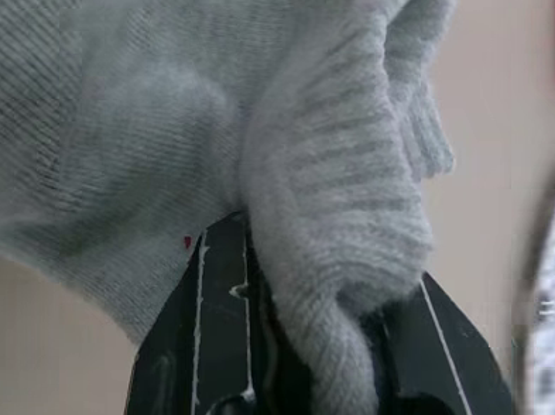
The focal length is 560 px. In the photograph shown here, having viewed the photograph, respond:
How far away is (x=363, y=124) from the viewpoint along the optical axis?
0.229 feet

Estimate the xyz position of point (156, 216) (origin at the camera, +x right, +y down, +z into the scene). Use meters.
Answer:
(-0.021, 0.002, 0.094)

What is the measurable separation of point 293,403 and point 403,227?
0.077ft

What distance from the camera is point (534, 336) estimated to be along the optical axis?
38.1 cm

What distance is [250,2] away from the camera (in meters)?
0.102

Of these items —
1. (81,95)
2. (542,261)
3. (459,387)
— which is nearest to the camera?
(459,387)

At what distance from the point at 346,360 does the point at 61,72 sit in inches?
2.14

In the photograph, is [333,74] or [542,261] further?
[542,261]

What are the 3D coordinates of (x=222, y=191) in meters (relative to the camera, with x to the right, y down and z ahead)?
(-0.009, -0.003, 0.094)

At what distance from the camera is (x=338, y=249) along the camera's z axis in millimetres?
65

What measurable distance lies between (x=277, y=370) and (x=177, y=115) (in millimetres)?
47

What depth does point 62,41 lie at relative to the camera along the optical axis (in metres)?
0.074

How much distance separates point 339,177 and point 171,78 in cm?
4.1

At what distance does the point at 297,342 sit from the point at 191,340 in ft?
0.039

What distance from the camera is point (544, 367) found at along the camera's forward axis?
40.8cm

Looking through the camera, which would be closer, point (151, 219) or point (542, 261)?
point (151, 219)

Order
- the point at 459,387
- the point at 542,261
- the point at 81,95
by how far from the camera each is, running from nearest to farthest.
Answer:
the point at 459,387, the point at 81,95, the point at 542,261

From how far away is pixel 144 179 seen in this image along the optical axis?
9.1 centimetres

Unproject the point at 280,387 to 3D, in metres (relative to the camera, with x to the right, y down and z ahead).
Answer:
(0.000, 0.020, 0.064)

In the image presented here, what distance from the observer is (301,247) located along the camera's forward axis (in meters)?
0.066

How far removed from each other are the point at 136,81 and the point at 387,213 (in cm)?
4.9

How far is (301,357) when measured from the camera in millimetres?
63
